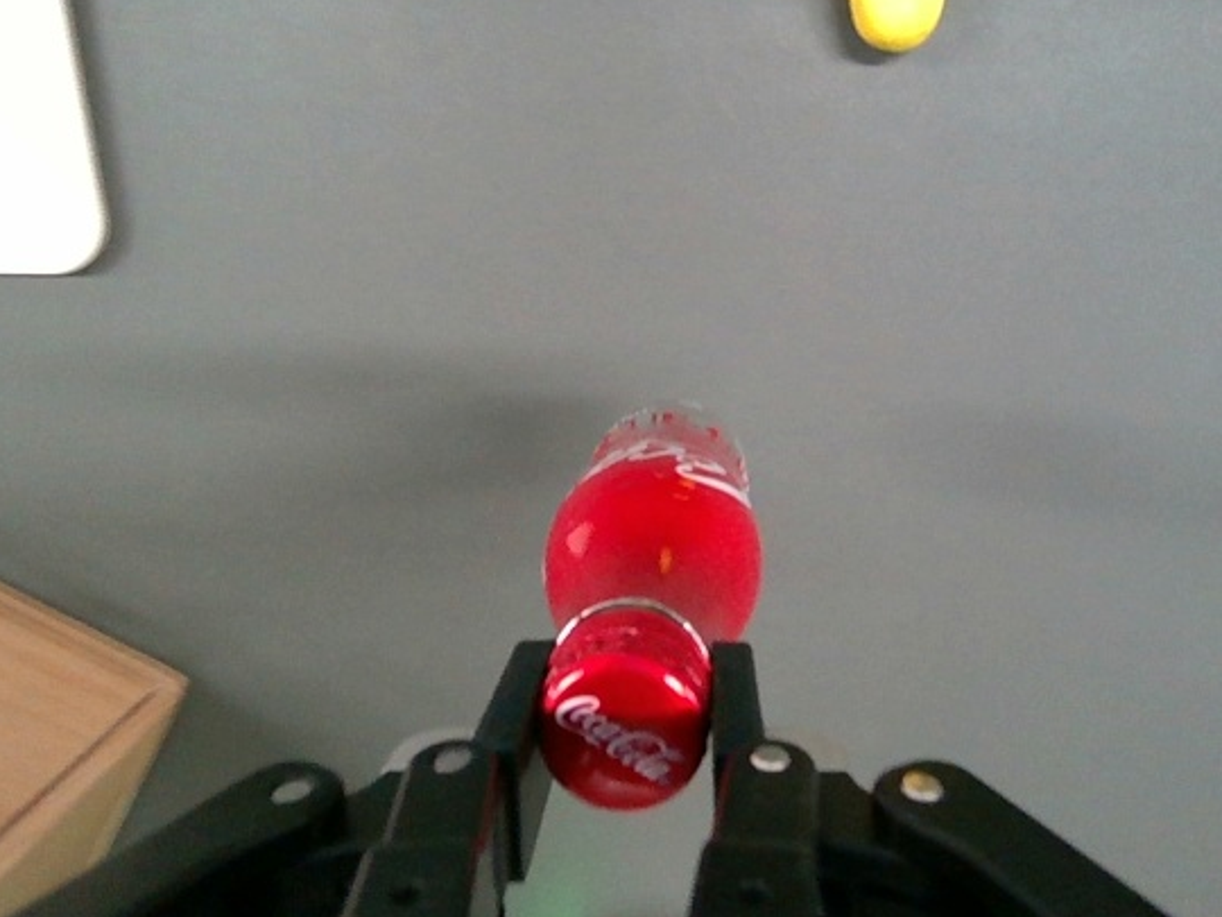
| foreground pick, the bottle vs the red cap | The red cap |
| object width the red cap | 2.4 cm |
